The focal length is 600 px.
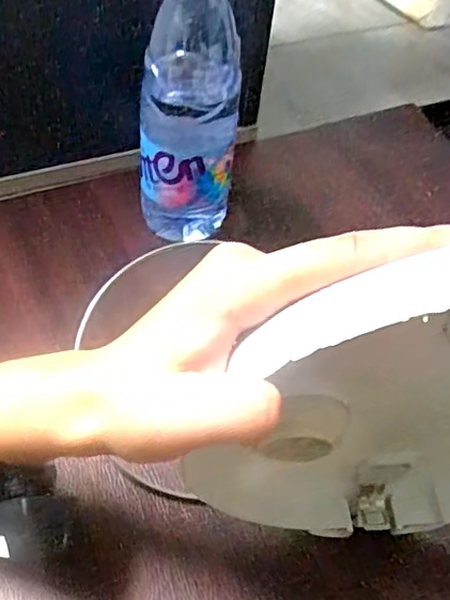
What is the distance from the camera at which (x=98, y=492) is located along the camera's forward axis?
1.111 feet

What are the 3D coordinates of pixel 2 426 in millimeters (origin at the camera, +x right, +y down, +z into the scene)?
(-94, 53, 239)

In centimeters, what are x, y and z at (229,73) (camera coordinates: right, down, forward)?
(0.0, -15.1, 44.7)

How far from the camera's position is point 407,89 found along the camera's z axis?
72.8cm

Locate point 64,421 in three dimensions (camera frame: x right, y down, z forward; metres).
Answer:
(-0.063, 0.048, 0.227)

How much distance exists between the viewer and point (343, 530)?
1.092ft

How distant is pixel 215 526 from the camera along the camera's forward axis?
334mm

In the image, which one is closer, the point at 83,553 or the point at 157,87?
the point at 83,553

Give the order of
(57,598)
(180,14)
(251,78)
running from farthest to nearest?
(251,78) → (180,14) → (57,598)

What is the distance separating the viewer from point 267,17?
0.548 metres

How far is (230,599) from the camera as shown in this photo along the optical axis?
30.5 centimetres

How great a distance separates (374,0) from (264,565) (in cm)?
79.3

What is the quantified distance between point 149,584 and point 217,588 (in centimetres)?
3.8

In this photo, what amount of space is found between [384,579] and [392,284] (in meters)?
0.213

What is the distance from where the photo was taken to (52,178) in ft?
1.810

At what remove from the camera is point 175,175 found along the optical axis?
47.1 centimetres

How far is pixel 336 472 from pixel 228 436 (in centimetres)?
15.8

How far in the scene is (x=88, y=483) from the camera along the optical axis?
0.341 meters

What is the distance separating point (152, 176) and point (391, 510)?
296 mm

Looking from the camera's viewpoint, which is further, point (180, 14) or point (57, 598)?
point (180, 14)

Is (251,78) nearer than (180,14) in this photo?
No

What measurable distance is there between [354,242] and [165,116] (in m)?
0.296

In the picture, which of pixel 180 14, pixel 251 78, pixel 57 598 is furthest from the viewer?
pixel 251 78
